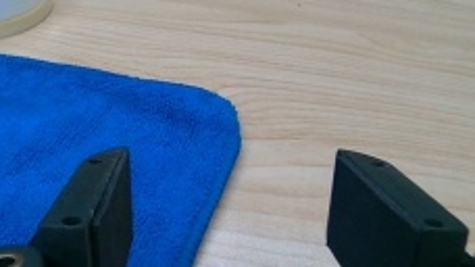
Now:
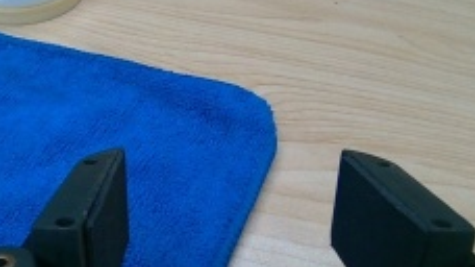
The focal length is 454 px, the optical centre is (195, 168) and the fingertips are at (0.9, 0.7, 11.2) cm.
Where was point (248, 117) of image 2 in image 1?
[212, 118]
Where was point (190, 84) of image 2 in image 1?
[156, 89]
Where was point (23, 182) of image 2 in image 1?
out of view
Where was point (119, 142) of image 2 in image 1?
[89, 148]
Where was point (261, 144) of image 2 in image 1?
[225, 143]
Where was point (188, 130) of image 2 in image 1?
[154, 133]
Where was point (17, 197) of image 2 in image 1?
out of view
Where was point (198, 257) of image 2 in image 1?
[165, 255]
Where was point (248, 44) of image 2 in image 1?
[214, 49]
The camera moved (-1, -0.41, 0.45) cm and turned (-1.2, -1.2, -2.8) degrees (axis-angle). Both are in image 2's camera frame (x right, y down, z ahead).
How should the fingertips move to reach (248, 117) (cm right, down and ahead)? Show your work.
In image 1: (212, 118)
Lens distortion: small
Without the rotation = (212, 118) rotated by (1.2, 1.2, 2.8) degrees = (224, 109)
Parallax in x = 224 - 248 = -24 px
Pixels from centre = 224 - 195 = 29 px
Depth = (focal length * move right - pixels from centre * move ahead) / parallax = (454 * (-1) - 29 * 0.45) / (-24) = (-454 - 13.05) / (-24) = -467.05 / (-24) = 19.5 cm
Right of the camera = (x - centre x) * depth / focal length = (248 - 195) * 19.5 / 454 = 2.3 cm
Down from the camera = (y - centre y) * depth / focal length = (117 - 168) * 19.5 / 454 = -2.2 cm
Offset = (right, down, depth) - fingertips = (2.3, -2.2, 19.5) - (0.9, 0.7, 11.2) = (1.4, -2.9, 8.3) cm
Between the fingers? no
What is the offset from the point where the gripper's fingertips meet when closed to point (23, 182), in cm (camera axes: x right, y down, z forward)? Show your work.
In image 1: out of view, so can't triangulate
Depth: about 17.8 cm
Right of the camera = (x - centre x) * depth / focal length = (23 - 195) * 17.8 / 454 = -6.7 cm
Down from the camera = (y - centre y) * depth / focal length = (182 - 168) * 17.8 / 454 = 0.5 cm
Offset = (right, down, depth) - fingertips = (-6.7, 0.5, 17.8) - (0.9, 0.7, 11.2) = (-7.6, -0.2, 6.6) cm
Between the fingers? no
